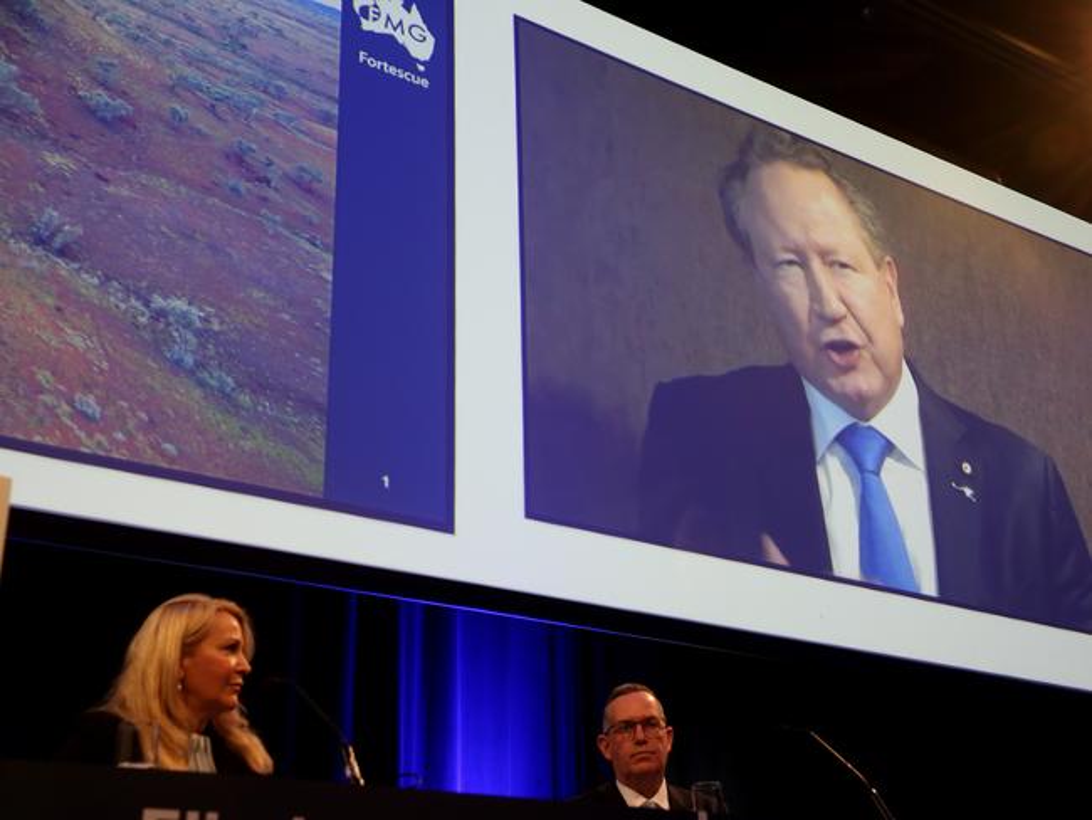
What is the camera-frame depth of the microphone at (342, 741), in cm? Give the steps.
Edge pixels: (268, 676), (365, 784)
Actual size across the view ≈ 19.5 cm
Size in the image = √((365 - 268)² + (784 - 676)²) = 145 px
Focal length ≈ 1480 px
Distance = focal length × actual size / size in the image = 1480 × 19.5 / 145 = 199.0 cm
